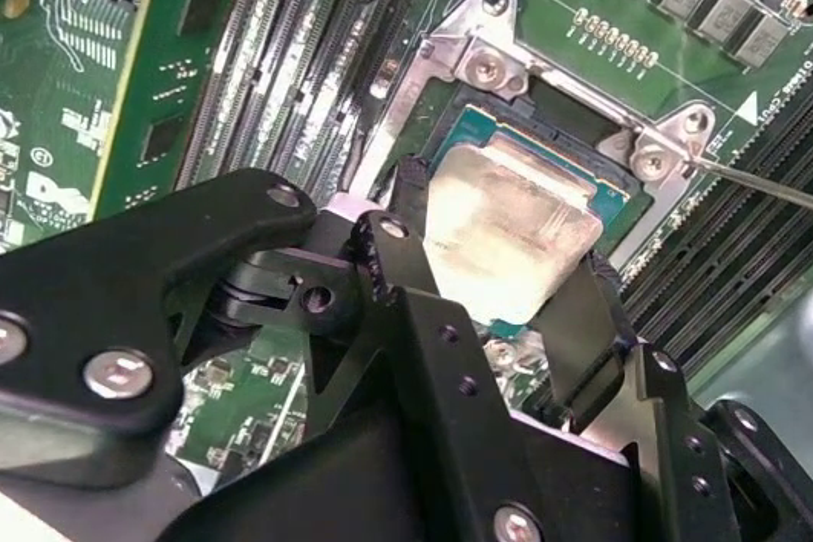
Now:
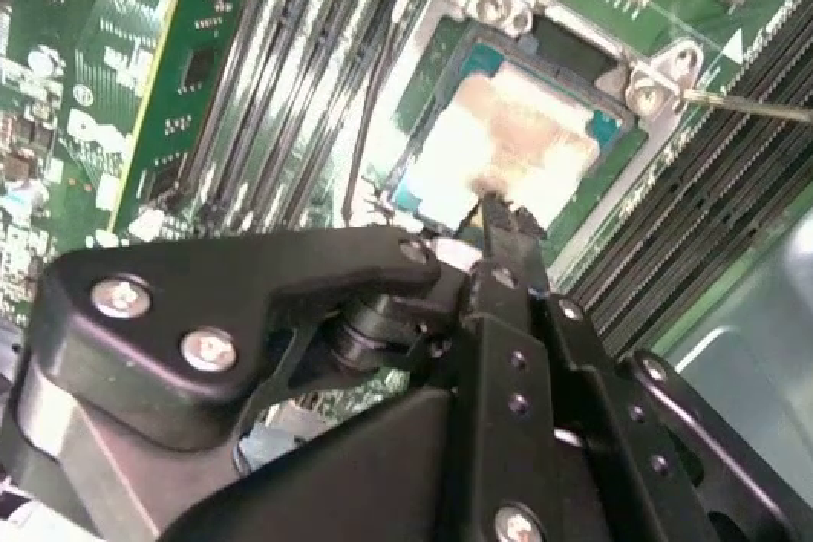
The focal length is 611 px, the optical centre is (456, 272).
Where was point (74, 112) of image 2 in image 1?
[32, 174]
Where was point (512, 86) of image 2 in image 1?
[505, 157]
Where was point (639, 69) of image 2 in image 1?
[645, 134]
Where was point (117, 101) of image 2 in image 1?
[78, 163]
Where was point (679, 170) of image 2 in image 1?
[687, 237]
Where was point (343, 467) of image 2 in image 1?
on the gripper
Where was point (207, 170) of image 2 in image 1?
hidden
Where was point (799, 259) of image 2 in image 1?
out of view
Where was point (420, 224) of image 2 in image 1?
hidden
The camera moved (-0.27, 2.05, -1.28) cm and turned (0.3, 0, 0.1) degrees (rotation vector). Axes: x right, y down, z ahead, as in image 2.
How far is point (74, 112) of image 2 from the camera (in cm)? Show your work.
Match in image 1: (32, 174)
Lens distortion: small
Corrected for the turn = (32, 174) rotated by (-0.3, 0, -0.1) degrees = (32, 178)
Disparity in y = 178 - 112 = 66 px
Pixels from centre = 178 - 272 = -94 px
Depth = (focal length * move down - pixels from centre * move ahead) / disparity = (611 * 2.05 - (-94) * (-1.28)) / 66 = (1252.55 - 120.32) / 66 = 1132.23 / 66 = 17.2 cm
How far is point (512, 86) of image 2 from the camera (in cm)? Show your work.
Match in image 1: (505, 157)
Lens distortion: small
Corrected for the turn = (505, 157) rotated by (-0.3, 0, -0.1) degrees = (505, 160)
Disparity in y = 160 - 86 = 74 px
Pixels from centre = 160 - 272 = -112 px
Depth = (focal length * move down - pixels from centre * move ahead) / disparity = (611 * 2.05 - (-112) * (-1.28)) / 74 = (1252.55 - 143.36) / 74 = 1109.19 / 74 = 15.0 cm
